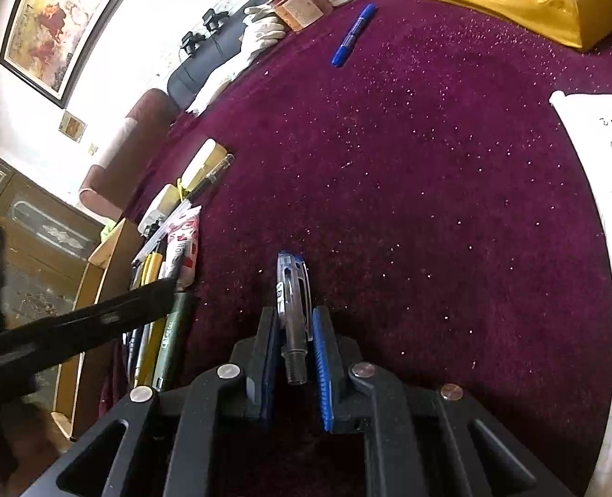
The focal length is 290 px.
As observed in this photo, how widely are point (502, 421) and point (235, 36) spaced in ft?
5.583

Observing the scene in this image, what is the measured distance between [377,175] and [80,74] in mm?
2485

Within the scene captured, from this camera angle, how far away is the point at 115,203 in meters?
1.251

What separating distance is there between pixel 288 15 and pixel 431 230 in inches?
17.69

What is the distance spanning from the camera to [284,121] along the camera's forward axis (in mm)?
250

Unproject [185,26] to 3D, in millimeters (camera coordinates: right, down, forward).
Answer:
(-742, -1386, 1280)

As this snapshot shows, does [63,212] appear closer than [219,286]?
No

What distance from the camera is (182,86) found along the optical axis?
56.83 inches

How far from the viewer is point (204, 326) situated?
0.185 meters

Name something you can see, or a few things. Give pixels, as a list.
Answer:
- framed painting [59,14]

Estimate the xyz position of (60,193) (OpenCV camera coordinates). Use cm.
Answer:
(-291.2, -62.5, 243.2)

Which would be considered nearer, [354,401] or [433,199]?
[354,401]

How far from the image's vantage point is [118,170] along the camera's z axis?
1.289 meters

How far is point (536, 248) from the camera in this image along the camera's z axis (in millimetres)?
80

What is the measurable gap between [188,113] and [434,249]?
0.729m

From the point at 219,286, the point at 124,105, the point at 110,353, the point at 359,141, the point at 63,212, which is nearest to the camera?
the point at 359,141

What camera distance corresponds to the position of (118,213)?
1301 mm

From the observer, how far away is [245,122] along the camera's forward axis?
31.7cm
